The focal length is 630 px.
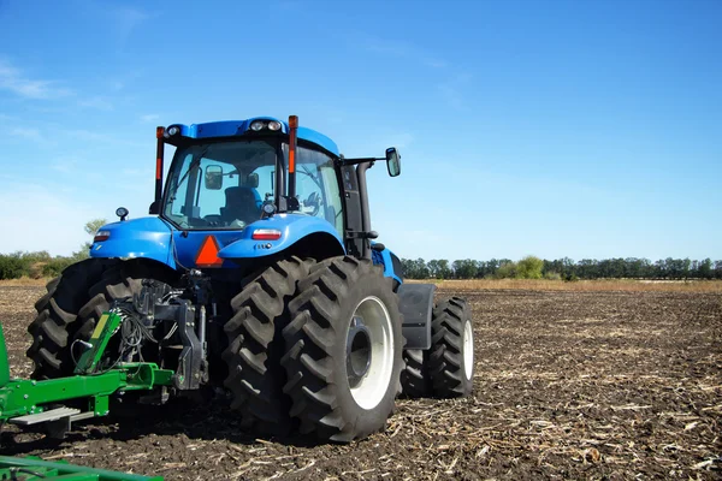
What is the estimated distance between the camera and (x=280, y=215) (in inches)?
182

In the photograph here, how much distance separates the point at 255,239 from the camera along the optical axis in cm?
425

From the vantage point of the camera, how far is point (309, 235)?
4.92 m

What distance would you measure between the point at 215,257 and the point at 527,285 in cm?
4596

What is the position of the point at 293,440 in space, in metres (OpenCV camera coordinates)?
(-0.47, 1.38, 4.36)

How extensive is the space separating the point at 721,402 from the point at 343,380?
158 inches

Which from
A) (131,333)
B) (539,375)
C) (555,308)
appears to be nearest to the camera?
(131,333)

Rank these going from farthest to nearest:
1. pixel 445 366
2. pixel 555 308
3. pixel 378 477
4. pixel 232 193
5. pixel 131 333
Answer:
pixel 555 308
pixel 445 366
pixel 232 193
pixel 131 333
pixel 378 477

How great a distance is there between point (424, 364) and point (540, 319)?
11.8 m

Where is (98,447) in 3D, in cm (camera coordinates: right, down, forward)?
(-176, 139, 423)

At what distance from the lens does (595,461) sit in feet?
13.5

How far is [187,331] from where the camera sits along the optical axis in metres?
4.26

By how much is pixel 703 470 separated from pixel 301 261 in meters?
2.91

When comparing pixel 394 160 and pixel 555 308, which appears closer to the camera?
pixel 394 160

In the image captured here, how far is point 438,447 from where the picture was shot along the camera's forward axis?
4.33 meters

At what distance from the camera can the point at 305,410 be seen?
4055mm

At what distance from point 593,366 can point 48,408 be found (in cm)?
691

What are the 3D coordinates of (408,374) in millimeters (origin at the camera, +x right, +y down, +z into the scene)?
(468, 1321, 6215)

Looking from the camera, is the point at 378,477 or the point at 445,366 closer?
the point at 378,477

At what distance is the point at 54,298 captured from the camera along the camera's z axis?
15.7ft

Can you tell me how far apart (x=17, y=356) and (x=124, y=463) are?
5.96 m

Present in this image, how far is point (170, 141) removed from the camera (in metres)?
5.52
